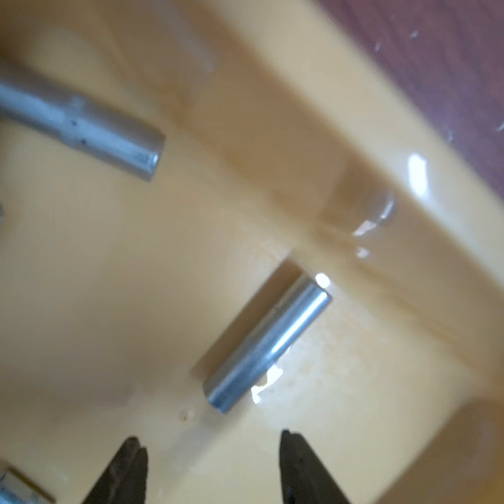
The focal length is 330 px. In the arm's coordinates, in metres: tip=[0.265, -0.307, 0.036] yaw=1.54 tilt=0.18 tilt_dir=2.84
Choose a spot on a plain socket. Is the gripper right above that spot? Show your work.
Plain socket: at (267, 346)
Going straight down, the gripper lands at: (216, 406)
Gap right in the picture ≈ 0.016 m
Gap up in the picture ≈ 0.021 m
Picture right, in the arm's axes = (cos(yaw), sin(yaw)) = (cos(1.54), sin(1.54)) = (0.031, 1.000)
Picture up, in the arm's axes = (-sin(yaw), cos(yaw)) = (-1.000, 0.031)
Move = gap right × picture right + gap up × picture up = 0.016 × (0.031, 1.000) + 0.021 × (-1.000, 0.031) = (-0.021, 0.017) m
New position = tip + move = (0.265, -0.307) + (-0.021, 0.017) = (0.244, -0.290) m
Distance to move = √((-0.021)² + 0.017²) = 0.027 m
Lined up (within 0.02 m)? 0.027 ≥ 0.02, so no
